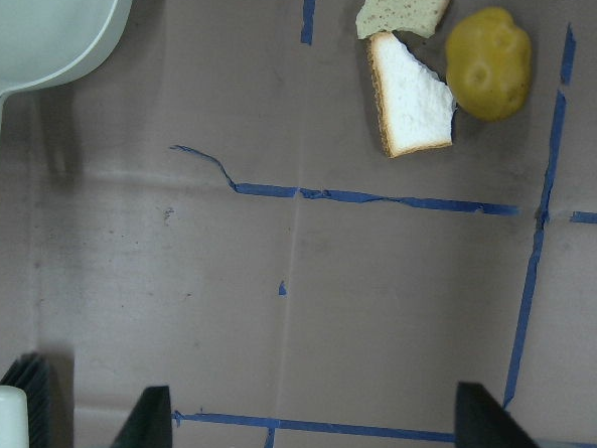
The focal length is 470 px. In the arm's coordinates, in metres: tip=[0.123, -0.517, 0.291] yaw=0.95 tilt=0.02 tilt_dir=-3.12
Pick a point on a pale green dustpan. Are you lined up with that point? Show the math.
Pale green dustpan: pixel (23, 37)
Where the gripper would land: (293, 257)
Gap right in the picture ~ -0.244 m
Gap up in the picture ~ 0.208 m
Picture right, in the arm's axes = (cos(yaw), sin(yaw)) = (cos(0.95), sin(0.95)) = (0.582, 0.813)
Picture up, in the arm's axes = (-sin(yaw), cos(yaw)) = (-0.813, 0.582)
Move = gap right * picture right + gap up * picture up = -0.244 * (0.582, 0.813) + 0.208 * (-0.813, 0.582) = (-0.311, -0.077) m
New position = tip + move = (0.123, -0.517) + (-0.311, -0.077) = (-0.188, -0.594) m
Length of the move = sqrt((-0.311)**2 + (-0.077)**2) = 0.320 m
Lined up (within 0.02 m)? 0.320 >= 0.02, so no
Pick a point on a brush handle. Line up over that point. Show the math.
Brush handle: pixel (5, 402)
Where the gripper would land: (293, 257)
Gap right in the picture ~ -0.263 m
Gap up in the picture ~ -0.120 m
Picture right, in the arm's axes = (cos(yaw), sin(yaw)) = (cos(0.95), sin(0.95)) = (0.582, 0.813)
Picture up, in the arm's axes = (-sin(yaw), cos(yaw)) = (-0.813, 0.582)
Move = gap right * picture right + gap up * picture up = -0.263 * (0.582, 0.813) + (-0.120) * (-0.813, 0.582) = (-0.056, -0.284) m
New position = tip + move = (0.123, -0.517) + (-0.056, -0.284) = (0.067, -0.801) m
Length of the move = sqrt((-0.056)**2 + (-0.284)**2) = 0.289 m
Lined up before the move (within 0.02 m)? 0.289 >= 0.02, so no
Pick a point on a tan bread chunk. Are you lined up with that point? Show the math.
Tan bread chunk: pixel (394, 7)
Where the gripper would land: (293, 257)
Gap right in the picture ~ 0.090 m
Gap up in the picture ~ 0.222 m
Picture right, in the arm's axes = (cos(yaw), sin(yaw)) = (cos(0.95), sin(0.95)) = (0.582, 0.813)
Picture up, in the arm's axes = (-sin(yaw), cos(yaw)) = (-0.813, 0.582)
Move = gap right * picture right + gap up * picture up = 0.090 * (0.582, 0.813) + 0.222 * (-0.813, 0.582) = (-0.128, 0.202) m
New position = tip + move = (0.123, -0.517) + (-0.128, 0.202) = (-0.005, -0.315) m
Length of the move = sqrt((-0.128)**2 + 0.202**2) = 0.239 m
Lined up (within 0.02 m)? 0.239 >= 0.02, so no
